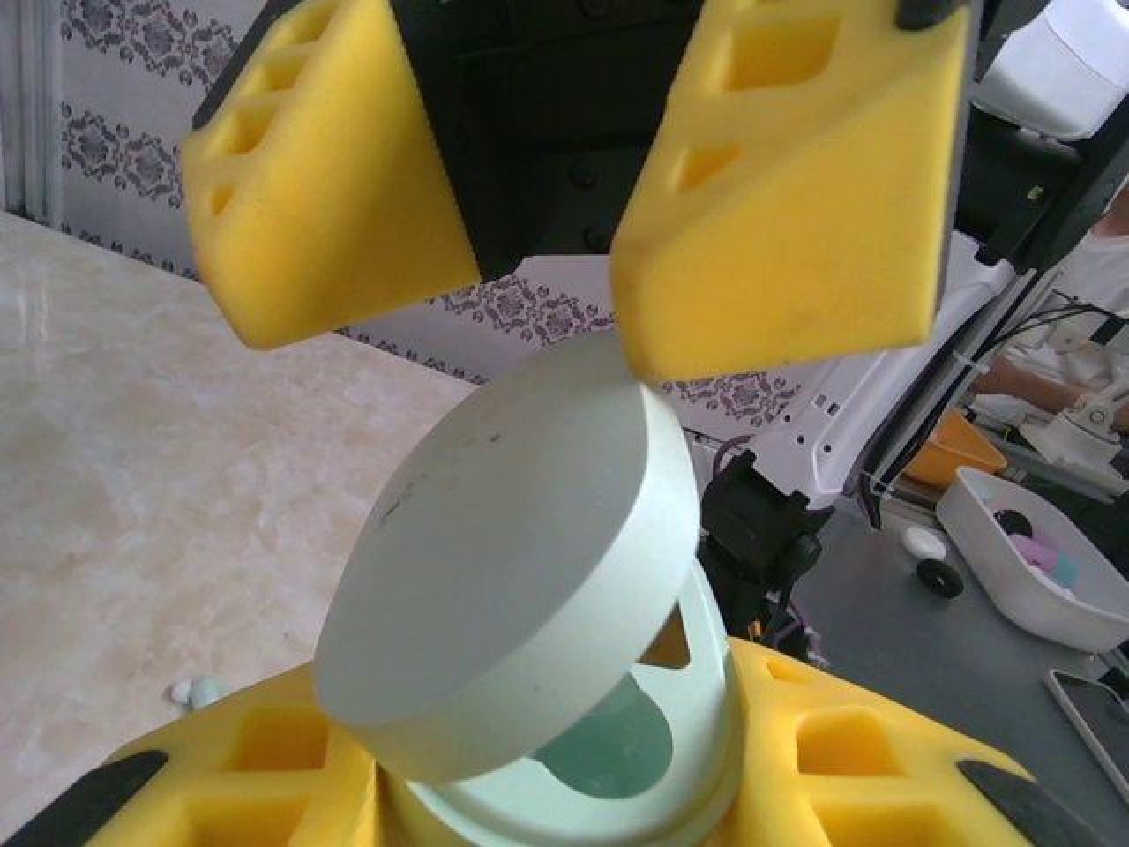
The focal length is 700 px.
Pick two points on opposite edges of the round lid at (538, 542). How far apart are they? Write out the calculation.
True size ≈ 4.1 cm
Opposite edges: (352, 729), (671, 410)
Size in pixels = √((671 - 352)² + (729 - 410)²) = 451 px
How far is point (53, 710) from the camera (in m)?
0.342
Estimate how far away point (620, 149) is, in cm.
13.7
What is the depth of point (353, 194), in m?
0.111
